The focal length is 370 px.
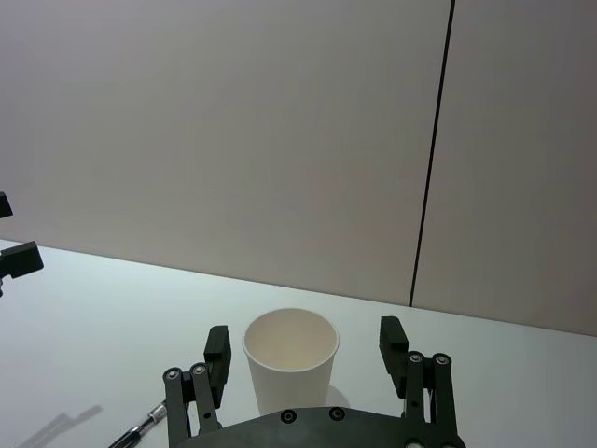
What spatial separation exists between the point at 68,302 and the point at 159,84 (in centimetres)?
37.5

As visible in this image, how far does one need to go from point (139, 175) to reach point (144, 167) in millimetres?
18

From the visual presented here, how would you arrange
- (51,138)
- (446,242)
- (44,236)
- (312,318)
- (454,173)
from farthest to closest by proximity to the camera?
(44,236) → (51,138) → (446,242) → (454,173) → (312,318)

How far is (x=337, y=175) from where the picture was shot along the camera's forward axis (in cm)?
51.9

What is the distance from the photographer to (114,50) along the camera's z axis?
53.9 centimetres

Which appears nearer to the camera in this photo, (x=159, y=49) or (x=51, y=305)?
(x=159, y=49)

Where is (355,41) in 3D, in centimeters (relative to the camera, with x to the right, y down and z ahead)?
(7.2, -22.3, 44.5)

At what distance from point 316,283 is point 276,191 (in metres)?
0.165

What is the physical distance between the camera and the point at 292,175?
539 millimetres

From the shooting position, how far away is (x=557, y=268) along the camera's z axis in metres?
0.478

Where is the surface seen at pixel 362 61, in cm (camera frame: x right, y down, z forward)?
(8.1, -20.2, 45.2)

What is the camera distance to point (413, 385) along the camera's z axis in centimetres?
13.2

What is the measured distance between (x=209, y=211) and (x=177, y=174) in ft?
0.258

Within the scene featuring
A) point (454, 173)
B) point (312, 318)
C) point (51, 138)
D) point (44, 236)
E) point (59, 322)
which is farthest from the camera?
point (44, 236)

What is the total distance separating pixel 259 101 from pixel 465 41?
264 millimetres

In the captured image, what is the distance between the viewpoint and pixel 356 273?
1.873 feet

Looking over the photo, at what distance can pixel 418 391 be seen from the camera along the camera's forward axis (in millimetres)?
130

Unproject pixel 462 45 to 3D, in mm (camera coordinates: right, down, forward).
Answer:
(188, -204, 414)

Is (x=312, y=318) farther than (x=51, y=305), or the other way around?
(x=51, y=305)

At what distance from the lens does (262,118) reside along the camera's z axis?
0.518m

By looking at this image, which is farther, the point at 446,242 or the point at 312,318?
the point at 446,242

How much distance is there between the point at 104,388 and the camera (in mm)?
447

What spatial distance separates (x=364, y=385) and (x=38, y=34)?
0.689m
